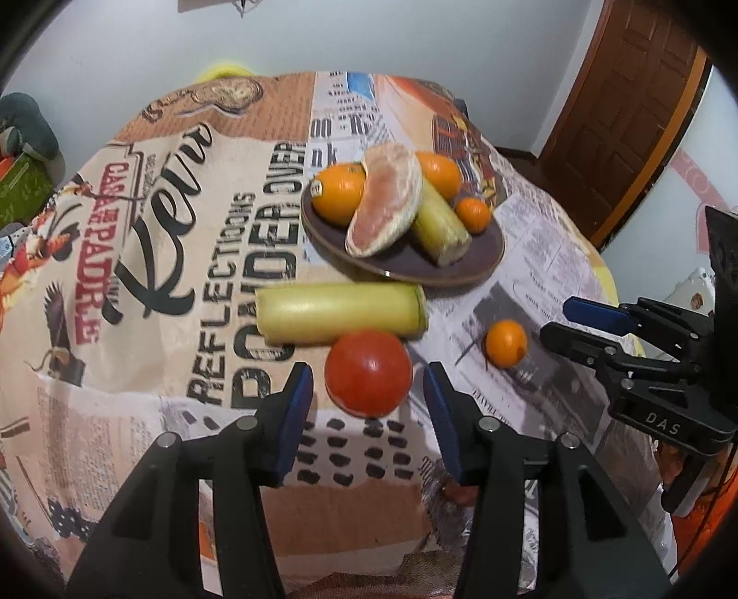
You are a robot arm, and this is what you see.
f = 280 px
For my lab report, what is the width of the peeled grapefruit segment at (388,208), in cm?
To fit around the peeled grapefruit segment at (388,208), the fingers should spread 4.3 cm.

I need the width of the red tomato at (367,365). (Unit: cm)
The real width of the red tomato at (367,365) is roughly 4.8 cm.

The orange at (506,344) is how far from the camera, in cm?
In camera coordinates, the orange at (506,344) has a depth of 17.8 cm.

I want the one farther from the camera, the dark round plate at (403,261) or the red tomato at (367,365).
Looking at the dark round plate at (403,261) and the red tomato at (367,365), the one further back is the dark round plate.

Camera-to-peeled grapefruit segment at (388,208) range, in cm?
From where the picture was taken, the peeled grapefruit segment at (388,208) is about 19.7 cm away.

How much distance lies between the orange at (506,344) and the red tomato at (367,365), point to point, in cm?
The direct distance between the orange at (506,344) and the red tomato at (367,365) works out to 10.3 cm.

